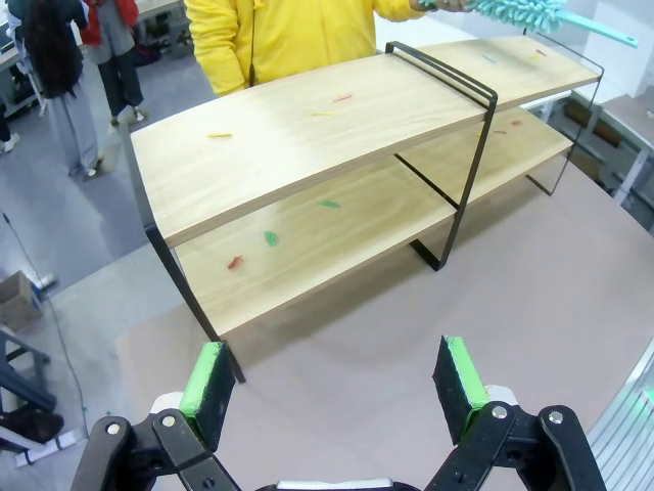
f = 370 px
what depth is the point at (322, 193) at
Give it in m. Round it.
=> 0.58
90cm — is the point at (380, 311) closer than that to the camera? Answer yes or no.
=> Yes.
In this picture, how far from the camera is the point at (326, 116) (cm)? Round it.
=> 39
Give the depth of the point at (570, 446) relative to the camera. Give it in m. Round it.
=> 0.07
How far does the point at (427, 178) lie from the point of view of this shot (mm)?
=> 595
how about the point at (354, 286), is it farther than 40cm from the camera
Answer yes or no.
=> Yes.
